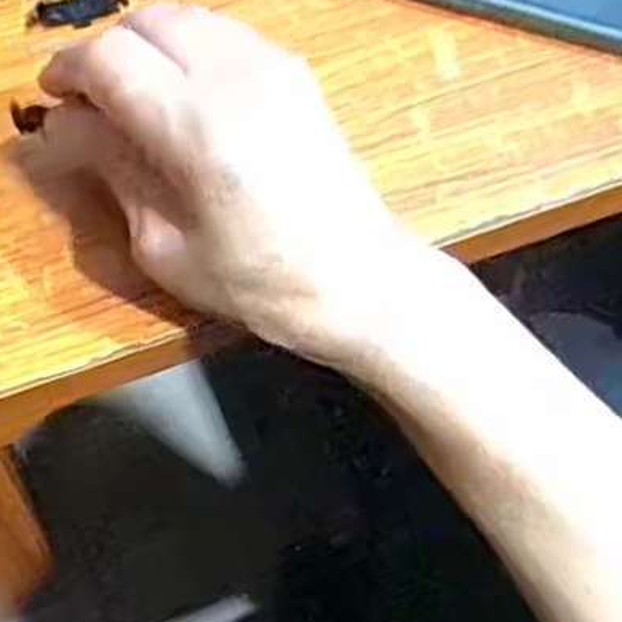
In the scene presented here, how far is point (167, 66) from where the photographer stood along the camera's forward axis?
30.4 centimetres

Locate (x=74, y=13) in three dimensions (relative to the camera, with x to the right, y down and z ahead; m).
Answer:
(-0.089, -0.112, 0.394)

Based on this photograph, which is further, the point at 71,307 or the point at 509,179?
the point at 509,179

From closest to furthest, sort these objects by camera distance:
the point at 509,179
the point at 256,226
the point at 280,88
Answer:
the point at 256,226
the point at 280,88
the point at 509,179

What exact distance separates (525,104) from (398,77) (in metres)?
0.048

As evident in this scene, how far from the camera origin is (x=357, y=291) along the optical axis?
1.051 feet

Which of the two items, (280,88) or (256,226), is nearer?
(256,226)

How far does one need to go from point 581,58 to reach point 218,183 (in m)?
0.184

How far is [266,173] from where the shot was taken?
12.11 inches

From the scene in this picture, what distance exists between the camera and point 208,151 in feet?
0.952

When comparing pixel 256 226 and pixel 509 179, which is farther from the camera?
pixel 509 179

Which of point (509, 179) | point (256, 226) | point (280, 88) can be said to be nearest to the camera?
point (256, 226)

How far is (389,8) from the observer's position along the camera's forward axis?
0.408m

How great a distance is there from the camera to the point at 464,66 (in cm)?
40.3

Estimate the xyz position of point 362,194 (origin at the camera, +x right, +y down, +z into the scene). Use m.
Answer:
(0.016, -0.038, 0.341)

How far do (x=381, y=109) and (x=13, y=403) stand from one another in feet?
1.728

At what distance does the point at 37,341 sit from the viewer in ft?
1.118

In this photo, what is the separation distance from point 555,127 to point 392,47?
68 mm

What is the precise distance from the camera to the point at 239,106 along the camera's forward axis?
0.308 m

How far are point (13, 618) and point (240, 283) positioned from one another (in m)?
0.595

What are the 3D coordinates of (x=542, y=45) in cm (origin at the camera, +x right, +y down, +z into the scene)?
(8.9, -10.2, 41.0)

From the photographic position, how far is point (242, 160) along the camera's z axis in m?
0.299
